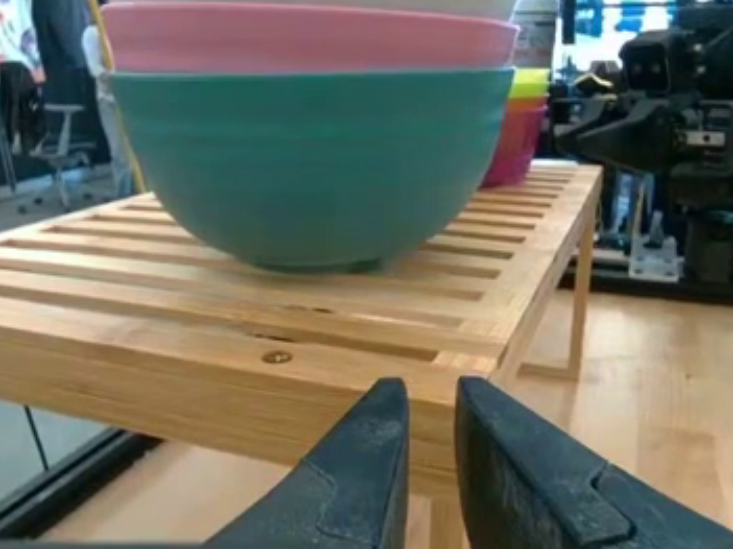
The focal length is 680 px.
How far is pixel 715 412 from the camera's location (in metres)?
0.48

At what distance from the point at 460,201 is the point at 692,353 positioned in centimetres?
42.8

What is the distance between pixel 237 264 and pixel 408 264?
0.07m

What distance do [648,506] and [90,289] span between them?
0.704 ft

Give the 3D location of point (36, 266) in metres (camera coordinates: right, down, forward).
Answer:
(-0.132, -0.003, 0.271)

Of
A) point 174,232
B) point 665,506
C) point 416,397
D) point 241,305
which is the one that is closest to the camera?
point 665,506

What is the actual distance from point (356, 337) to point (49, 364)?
0.09m

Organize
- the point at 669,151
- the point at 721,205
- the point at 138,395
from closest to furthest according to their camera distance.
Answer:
the point at 138,395 < the point at 669,151 < the point at 721,205

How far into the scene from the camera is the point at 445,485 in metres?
0.16

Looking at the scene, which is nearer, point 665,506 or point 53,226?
point 665,506

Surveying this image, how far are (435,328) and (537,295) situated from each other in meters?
0.06

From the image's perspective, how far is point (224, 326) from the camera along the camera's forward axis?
205 millimetres

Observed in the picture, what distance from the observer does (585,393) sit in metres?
0.51

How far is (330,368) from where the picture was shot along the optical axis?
0.18 m

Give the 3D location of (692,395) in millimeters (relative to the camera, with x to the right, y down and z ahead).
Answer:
(246, 92, 503)

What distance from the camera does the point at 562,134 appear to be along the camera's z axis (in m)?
0.55

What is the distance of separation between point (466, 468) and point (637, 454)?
1.252 feet

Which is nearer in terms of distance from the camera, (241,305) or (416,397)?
(416,397)

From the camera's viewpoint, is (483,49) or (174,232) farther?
(174,232)

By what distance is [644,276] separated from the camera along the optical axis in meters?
0.72

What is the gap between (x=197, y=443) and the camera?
0.619ft

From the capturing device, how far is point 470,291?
232 mm

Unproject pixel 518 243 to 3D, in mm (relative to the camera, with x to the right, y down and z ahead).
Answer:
(66, -13, 293)
